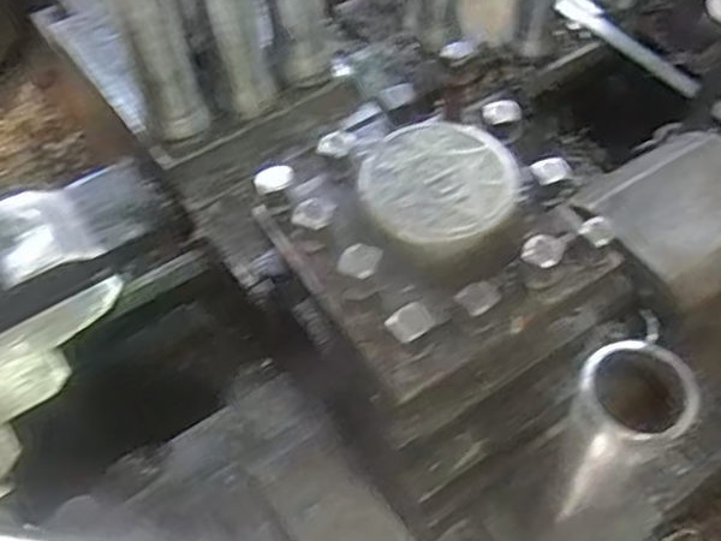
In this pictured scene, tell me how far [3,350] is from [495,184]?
0.954 ft

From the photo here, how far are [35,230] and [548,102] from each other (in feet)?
1.70

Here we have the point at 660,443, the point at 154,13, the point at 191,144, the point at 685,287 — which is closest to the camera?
the point at 660,443

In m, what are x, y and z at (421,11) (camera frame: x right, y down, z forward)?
(0.058, -0.249, 0.779)

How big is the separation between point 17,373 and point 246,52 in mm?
305

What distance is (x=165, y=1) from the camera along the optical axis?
0.58m

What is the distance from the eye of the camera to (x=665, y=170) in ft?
1.83

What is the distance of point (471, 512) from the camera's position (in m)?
0.52

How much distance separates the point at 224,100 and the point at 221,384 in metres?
0.25

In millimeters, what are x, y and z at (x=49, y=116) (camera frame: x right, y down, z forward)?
(-586, -292, 1563)

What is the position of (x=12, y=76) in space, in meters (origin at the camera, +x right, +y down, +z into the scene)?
(-0.881, -0.492, 2.100)

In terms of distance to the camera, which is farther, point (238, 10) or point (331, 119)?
point (331, 119)

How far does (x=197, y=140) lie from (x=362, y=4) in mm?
276

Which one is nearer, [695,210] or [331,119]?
[695,210]

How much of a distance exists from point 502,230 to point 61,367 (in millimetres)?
266

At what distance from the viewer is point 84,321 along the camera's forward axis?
48.3 cm

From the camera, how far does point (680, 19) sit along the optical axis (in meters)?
0.82

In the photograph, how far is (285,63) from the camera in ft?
2.22

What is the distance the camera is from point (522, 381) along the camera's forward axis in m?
0.51

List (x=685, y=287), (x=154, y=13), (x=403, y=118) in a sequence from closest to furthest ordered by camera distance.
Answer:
(x=403, y=118) → (x=685, y=287) → (x=154, y=13)

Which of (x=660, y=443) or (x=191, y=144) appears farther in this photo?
(x=191, y=144)

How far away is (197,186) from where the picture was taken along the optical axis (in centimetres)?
65.8

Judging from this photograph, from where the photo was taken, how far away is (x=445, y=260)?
41.1 centimetres
